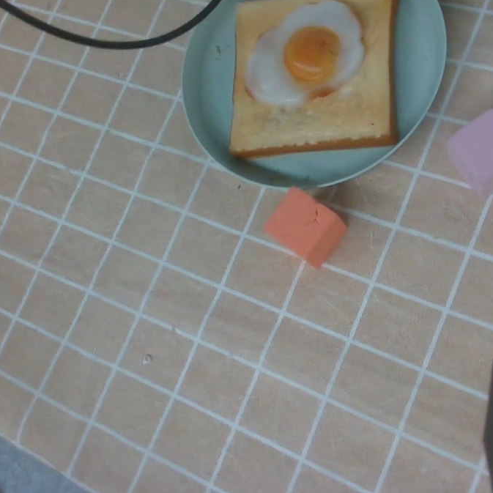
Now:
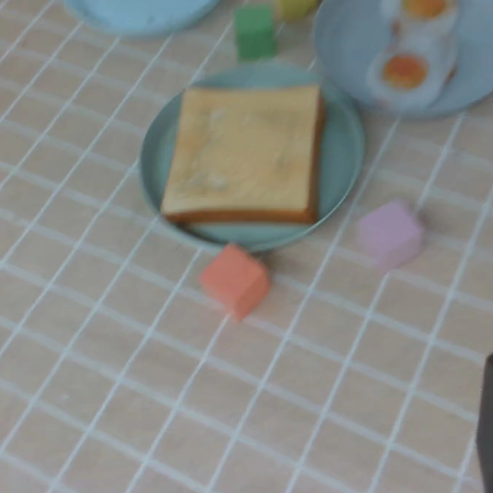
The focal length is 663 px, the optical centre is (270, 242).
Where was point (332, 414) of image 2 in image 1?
[431, 374]
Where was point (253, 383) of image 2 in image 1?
[338, 340]
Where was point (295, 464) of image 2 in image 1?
[394, 430]
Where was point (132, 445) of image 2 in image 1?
[219, 411]
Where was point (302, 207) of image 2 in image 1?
[379, 131]
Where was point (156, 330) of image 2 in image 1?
[227, 285]
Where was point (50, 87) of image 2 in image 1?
[82, 4]
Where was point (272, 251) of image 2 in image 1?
[347, 182]
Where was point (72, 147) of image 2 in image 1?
[114, 76]
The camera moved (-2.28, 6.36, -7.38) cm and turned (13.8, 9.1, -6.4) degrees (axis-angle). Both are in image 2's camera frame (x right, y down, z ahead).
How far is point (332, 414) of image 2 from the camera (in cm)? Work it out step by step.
Same point in image 1: (431, 374)
Lens distortion: small
Corrected for the turn = (431, 374) rotated by (-13.8, -9.1, 6.4) degrees = (305, 559)
Parallax in y = 559 - 414 = 145 px
Pixels from centre = 559 - 242 = 317 px
Depth = (focal length × move down - pixels from centre × move ahead) / parallax = (663 × 6.36 - 317 × (-7.38)) / 145 = (4216.68 - (-2339.46)) / 145 = 6556.14 / 145 = 45.2 cm
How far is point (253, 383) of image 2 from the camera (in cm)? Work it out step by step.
Same point in image 1: (338, 340)
Lens distortion: small
Corrected for the turn = (338, 340) rotated by (-13.8, -9.1, 6.4) degrees = (212, 514)
Parallax in y = 514 - 383 = 131 px
Pixels from centre = 514 - 242 = 272 px
Depth = (focal length × move down - pixels from centre × move ahead) / parallax = (663 × 6.36 - 272 × (-7.38)) / 131 = (4216.68 - (-2007.36)) / 131 = 6224.04 / 131 = 47.5 cm
